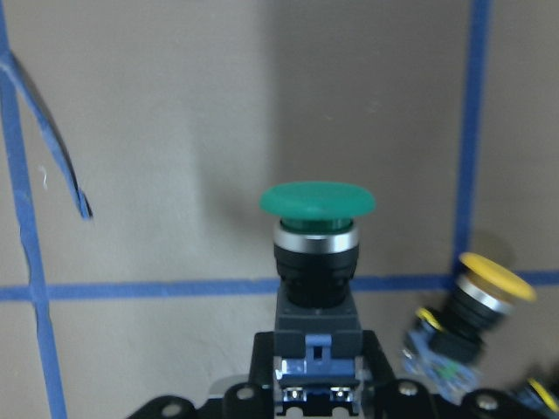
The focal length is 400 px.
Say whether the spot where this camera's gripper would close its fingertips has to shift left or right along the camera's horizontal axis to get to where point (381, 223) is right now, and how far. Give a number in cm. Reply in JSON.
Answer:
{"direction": "right", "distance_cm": 4.3}

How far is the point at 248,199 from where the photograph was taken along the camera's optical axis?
0.222 m

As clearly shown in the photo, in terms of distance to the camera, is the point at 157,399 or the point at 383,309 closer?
the point at 157,399

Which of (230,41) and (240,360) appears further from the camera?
(240,360)

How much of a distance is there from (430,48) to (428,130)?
0.135 ft

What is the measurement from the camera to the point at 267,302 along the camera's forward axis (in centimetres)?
23.6

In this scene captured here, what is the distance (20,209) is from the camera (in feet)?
0.721

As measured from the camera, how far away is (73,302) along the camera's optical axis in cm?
23.3

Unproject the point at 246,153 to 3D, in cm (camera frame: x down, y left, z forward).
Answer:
(-3.1, 1.9, 21.6)

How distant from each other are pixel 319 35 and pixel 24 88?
15.2cm

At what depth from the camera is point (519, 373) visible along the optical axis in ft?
0.832

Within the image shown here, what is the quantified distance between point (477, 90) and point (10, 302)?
0.930ft

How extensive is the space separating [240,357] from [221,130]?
13.4 centimetres

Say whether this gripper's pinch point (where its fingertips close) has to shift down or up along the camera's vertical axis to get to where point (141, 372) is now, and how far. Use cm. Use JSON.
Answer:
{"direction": "down", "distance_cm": 4.0}

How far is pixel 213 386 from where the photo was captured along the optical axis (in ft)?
0.777

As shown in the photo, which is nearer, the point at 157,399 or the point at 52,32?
the point at 157,399

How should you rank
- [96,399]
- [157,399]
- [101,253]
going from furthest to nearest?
[96,399]
[101,253]
[157,399]

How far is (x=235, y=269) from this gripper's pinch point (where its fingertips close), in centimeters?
8.4

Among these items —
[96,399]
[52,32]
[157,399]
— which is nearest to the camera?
[157,399]

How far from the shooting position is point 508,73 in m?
0.210

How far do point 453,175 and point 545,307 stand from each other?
0.341 feet

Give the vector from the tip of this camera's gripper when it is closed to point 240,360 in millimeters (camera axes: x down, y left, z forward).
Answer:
(32, 37, 84)

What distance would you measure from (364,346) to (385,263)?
0.098 m

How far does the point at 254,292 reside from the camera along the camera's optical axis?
0.234 metres

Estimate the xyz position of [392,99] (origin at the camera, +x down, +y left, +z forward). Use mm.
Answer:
(-58, -58, 212)

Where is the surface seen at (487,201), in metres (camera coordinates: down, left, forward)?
(-0.006, -0.115, 0.226)

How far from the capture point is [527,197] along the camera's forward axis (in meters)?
0.226
